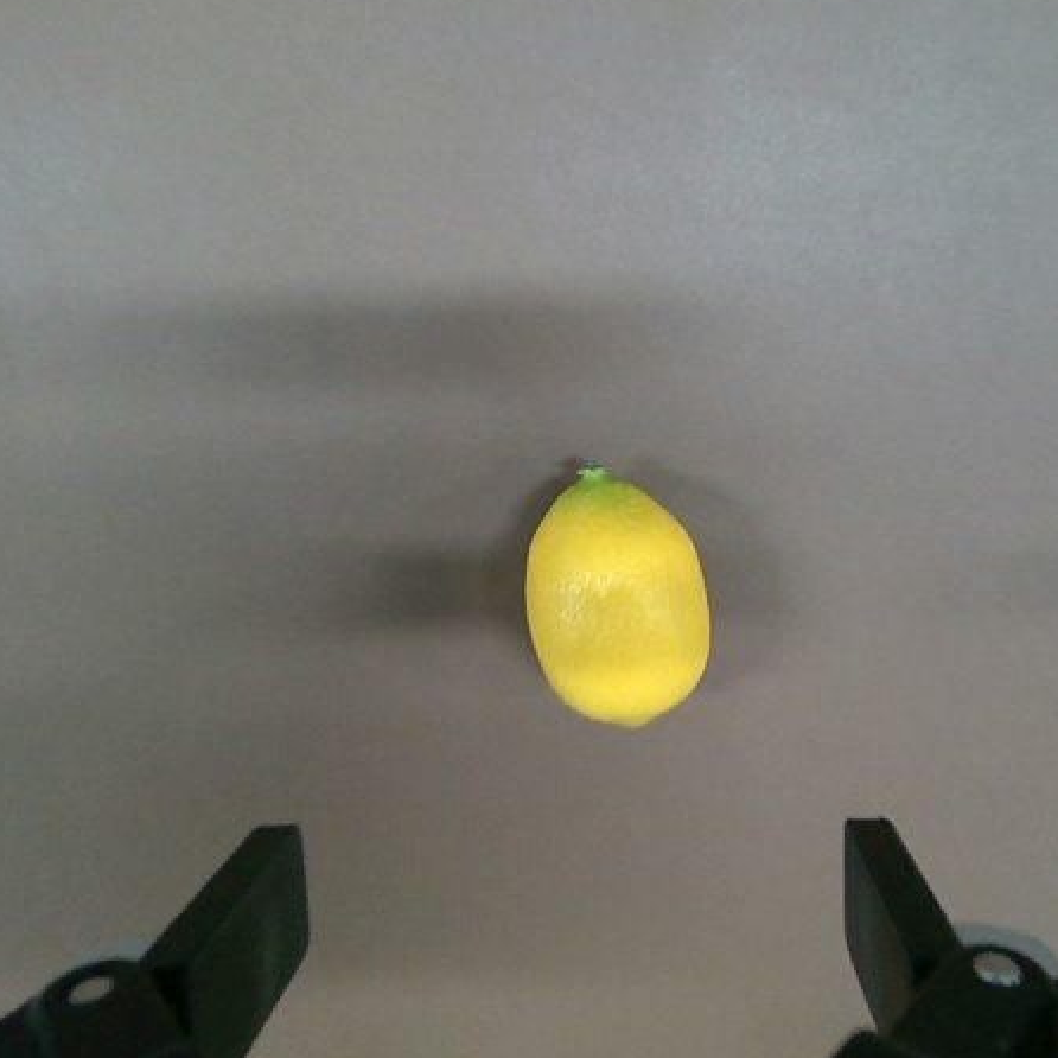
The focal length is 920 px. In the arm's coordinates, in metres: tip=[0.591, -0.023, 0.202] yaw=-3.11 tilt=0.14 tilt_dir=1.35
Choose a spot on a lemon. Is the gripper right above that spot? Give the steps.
Lemon: pixel (617, 608)
Spot straight below the gripper: (615, 570)
Error right in the image ≈ 0.001 m
Error up in the image ≈ -0.012 m
Image right, in the arm's axes = (cos(yaw), sin(yaw)) = (cos(-3.11), sin(-3.11)) = (-1.000, -0.032)
Image up, in the arm's axes = (-sin(yaw), cos(yaw)) = (0.032, -1.000)
Move = error right × image right + error up × image up = 0.001 × (-1.000, -0.032) + (-0.012) × (0.032, -1.000) = (-0.001, 0.012) m
New position = tip + move = (0.591, -0.023) + (-0.001, 0.012) = (0.590, -0.011) m
Length of the move = √((-0.001)² + 0.012²) = 0.012 m
Lined up (within 0.02 m)? 0.012 < 0.02, so yes
